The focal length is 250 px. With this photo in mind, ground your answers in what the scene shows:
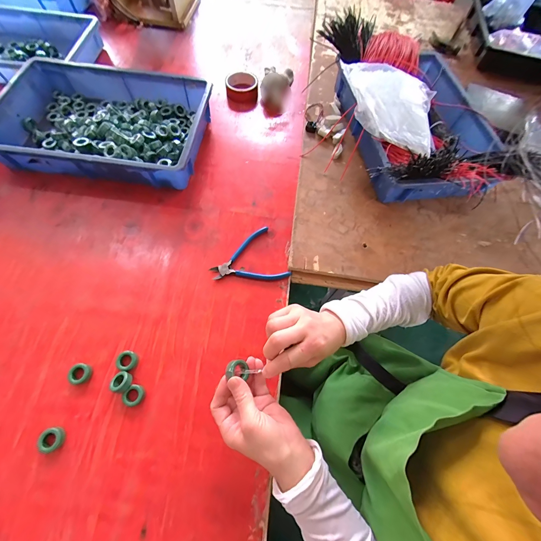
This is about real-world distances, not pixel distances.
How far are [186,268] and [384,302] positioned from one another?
35.6 centimetres

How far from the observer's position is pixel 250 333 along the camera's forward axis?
0.45 meters

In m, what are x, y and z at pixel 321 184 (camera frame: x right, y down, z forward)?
(0.116, -0.193, 0.569)

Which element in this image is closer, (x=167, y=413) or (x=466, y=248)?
(x=167, y=413)

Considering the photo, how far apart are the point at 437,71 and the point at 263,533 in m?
1.07

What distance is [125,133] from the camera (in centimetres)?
54.6

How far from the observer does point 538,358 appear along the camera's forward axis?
23.9cm

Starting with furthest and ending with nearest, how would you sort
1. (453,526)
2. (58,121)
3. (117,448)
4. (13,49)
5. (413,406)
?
(13,49)
(58,121)
(117,448)
(413,406)
(453,526)

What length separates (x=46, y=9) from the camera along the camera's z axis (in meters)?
0.74

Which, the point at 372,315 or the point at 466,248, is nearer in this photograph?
the point at 372,315

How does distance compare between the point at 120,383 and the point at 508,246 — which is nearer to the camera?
the point at 120,383

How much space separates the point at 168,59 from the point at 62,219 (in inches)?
22.87

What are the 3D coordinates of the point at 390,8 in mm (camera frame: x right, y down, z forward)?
(456, -992, 959)

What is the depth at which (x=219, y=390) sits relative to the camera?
32.4 centimetres

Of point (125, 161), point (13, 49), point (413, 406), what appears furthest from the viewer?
point (13, 49)

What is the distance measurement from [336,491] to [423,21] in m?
1.45

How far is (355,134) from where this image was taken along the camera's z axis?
0.61 m

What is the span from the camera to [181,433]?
382 millimetres

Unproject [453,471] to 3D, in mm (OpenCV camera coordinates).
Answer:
(183, 201, 252)

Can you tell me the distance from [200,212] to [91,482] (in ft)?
1.56

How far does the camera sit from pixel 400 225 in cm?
54.7

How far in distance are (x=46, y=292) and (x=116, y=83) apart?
0.52 m

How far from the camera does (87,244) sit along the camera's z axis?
0.49 m
